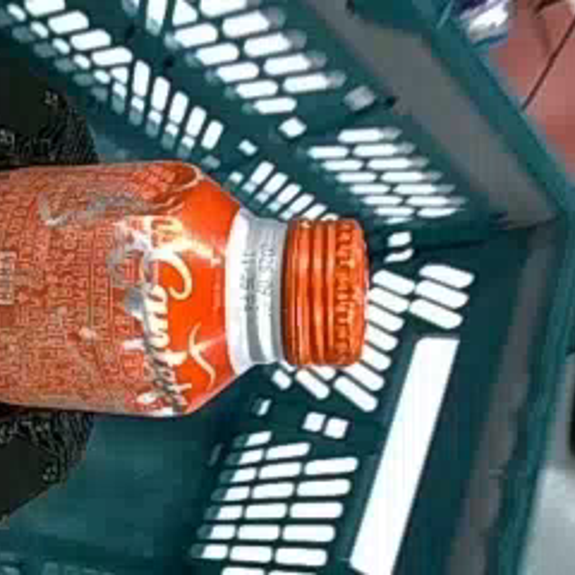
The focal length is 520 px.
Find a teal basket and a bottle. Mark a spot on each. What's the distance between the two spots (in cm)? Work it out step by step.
Teal basket: pixel (523, 477), depth ≈ 23.9 cm
Bottle: pixel (44, 288), depth ≈ 12.2 cm
Difference in the image plane ≈ 18.9 cm
Depth difference = 23.9 - 12.2 = 11.7 cm
Distance = sqrt(difference in the image plane^2 + depth difference^2) = sqrt(18.9^2 + 11.7^2) = 22.2 cm
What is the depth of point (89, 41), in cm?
29.1
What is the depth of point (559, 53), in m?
2.432
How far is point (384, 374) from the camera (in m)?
0.337
